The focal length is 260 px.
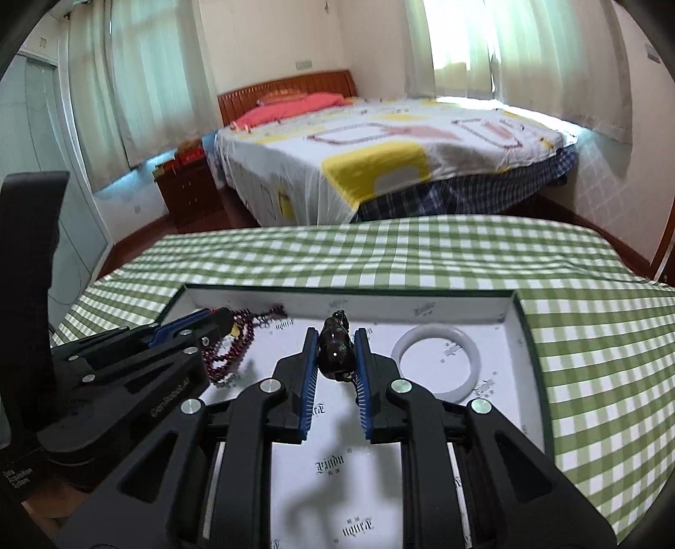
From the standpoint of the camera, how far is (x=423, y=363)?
180mm

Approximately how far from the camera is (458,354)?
179 mm

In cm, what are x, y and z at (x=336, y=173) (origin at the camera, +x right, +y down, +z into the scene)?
(0.0, -16.0, 40.0)

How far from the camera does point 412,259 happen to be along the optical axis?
29.4 centimetres

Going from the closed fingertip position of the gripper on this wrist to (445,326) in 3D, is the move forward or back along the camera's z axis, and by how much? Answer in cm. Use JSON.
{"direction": "forward", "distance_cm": 6.3}

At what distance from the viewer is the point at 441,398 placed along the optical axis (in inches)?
6.06

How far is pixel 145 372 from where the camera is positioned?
7.9 cm

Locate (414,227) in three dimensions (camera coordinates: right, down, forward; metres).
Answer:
(0.108, -0.062, 0.348)

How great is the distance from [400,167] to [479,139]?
385mm

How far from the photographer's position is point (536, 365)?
0.124 m

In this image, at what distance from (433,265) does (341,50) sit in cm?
287.8

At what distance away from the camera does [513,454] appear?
43 mm

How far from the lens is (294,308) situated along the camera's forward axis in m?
0.234

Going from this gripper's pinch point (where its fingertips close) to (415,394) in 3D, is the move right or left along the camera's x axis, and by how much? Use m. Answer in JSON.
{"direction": "right", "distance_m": 0.022}

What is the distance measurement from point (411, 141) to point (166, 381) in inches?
20.89

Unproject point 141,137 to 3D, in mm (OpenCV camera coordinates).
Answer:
(-1611, -1118, 1472)

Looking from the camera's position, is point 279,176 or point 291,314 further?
point 279,176

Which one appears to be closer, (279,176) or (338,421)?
(338,421)

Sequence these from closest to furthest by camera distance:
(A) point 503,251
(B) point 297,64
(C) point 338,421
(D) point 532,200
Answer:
(C) point 338,421, (A) point 503,251, (D) point 532,200, (B) point 297,64

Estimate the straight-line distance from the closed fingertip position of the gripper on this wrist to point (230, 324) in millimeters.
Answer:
81

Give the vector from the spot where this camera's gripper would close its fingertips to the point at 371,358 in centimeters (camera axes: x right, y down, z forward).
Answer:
(1.1, -0.5, -3.8)

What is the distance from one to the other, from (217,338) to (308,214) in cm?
36.7

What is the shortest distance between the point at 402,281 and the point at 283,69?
2.601m

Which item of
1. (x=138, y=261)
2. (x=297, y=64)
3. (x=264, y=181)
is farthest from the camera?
(x=297, y=64)

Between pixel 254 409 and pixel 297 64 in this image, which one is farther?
pixel 297 64

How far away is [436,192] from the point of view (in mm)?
485

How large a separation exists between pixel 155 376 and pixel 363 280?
199 millimetres
